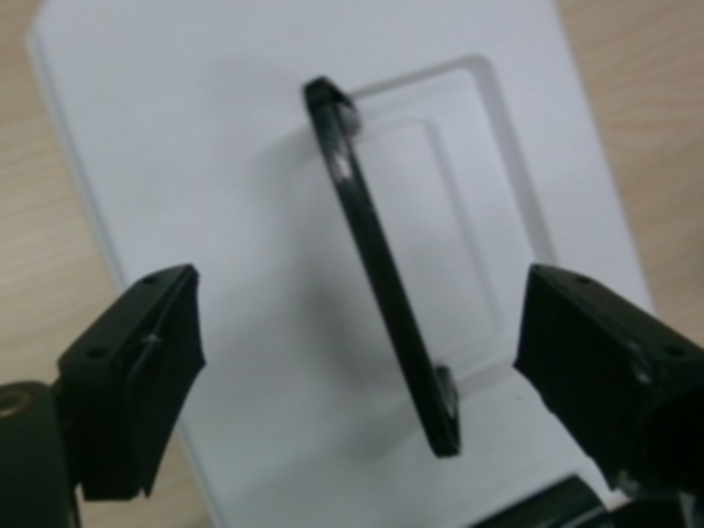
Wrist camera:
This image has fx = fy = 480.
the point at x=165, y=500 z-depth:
27.8 centimetres
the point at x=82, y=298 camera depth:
26.3 centimetres
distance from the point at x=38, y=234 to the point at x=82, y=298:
4.3 centimetres
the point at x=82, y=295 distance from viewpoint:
26.3 centimetres
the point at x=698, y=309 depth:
38.1 centimetres
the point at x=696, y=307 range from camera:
38.0 centimetres
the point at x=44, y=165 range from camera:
25.6 centimetres
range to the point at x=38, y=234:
25.6 centimetres
